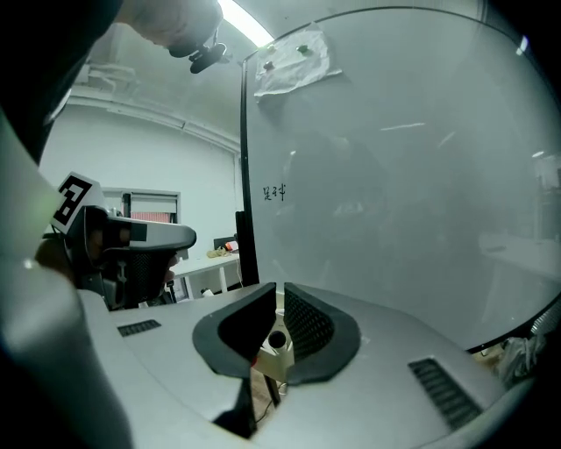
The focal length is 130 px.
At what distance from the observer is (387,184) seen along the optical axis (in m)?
0.144

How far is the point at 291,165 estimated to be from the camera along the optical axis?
0.213m

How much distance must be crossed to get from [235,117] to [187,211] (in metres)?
2.154

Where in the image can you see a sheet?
(291, 62)

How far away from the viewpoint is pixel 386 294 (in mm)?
144

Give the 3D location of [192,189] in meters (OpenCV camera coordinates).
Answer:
(-1.526, -0.533, 2.008)

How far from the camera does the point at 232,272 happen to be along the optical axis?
2192mm

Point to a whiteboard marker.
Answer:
(278, 341)

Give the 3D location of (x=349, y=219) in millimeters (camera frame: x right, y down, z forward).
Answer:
(96, -1, 172)

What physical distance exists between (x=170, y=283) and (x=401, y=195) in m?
1.747

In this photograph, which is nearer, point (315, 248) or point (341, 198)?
point (341, 198)

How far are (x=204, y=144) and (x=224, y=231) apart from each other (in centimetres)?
179.1

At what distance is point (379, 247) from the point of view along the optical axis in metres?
0.152

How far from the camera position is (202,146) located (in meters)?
2.149

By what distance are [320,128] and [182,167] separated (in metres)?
2.521

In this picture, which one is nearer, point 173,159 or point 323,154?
point 323,154

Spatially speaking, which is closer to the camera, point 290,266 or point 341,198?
point 341,198

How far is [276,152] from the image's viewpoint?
0.746 feet

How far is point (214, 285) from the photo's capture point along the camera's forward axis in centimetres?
195.0
